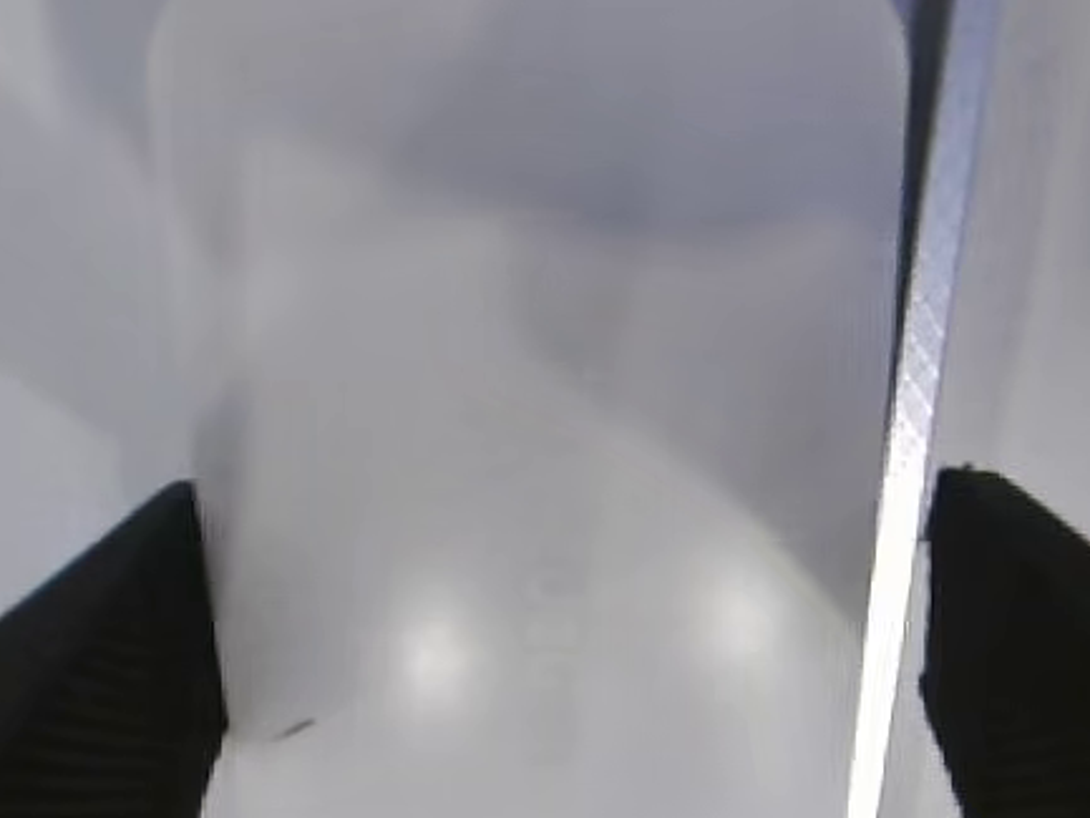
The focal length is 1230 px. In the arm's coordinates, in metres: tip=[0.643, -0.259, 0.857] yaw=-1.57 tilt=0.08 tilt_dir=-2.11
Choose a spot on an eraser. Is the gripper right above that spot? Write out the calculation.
Eraser: pixel (537, 391)
Spot straight below the gripper: (577, 553)
Offset right in the image ≈ -0.004 m
Offset up in the image ≈ 0.021 m
Image right, in the arm's axes = (cos(yaw), sin(yaw)) = (cos(-1.57), sin(-1.57)) = (0.001, -1.000)
Image up, in the arm's axes = (-sin(yaw), cos(yaw)) = (1.000, 0.001)
Move = offset right × image right + offset up × image up = -0.004 × (0.001, -1.000) + 0.021 × (1.000, 0.001) = (0.021, 0.004) m
Target = tip + move = (0.643, -0.259) + (0.021, 0.004) = (0.664, -0.255) m
Length of the move = √(0.021² + 0.004²) = 0.021 m
Lined up (within 0.02 m)? 0.021 ≥ 0.02, so no
